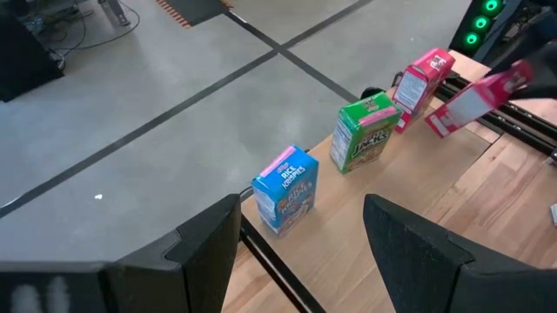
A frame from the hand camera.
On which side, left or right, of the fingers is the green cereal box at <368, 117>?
right
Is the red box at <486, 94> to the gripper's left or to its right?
right
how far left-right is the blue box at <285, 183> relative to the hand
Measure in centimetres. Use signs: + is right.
-0.6
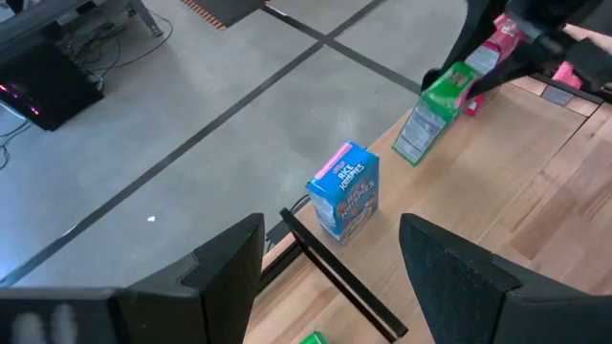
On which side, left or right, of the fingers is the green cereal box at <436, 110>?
right
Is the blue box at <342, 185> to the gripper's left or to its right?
right
